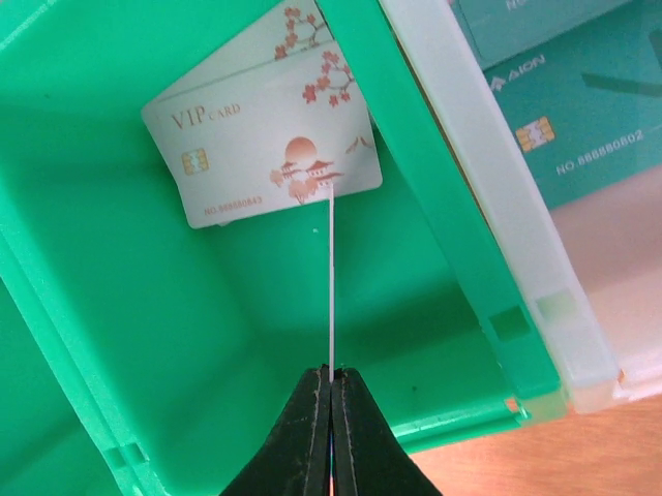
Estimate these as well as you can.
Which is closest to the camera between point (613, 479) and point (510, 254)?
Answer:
Point (510, 254)
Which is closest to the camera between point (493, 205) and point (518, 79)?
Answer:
Point (493, 205)
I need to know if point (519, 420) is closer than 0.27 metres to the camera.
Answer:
Yes
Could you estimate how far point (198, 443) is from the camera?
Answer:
~0.136 metres
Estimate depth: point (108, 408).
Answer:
~0.119 metres
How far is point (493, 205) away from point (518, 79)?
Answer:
~0.079 metres
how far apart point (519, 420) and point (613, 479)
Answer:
~0.080 metres
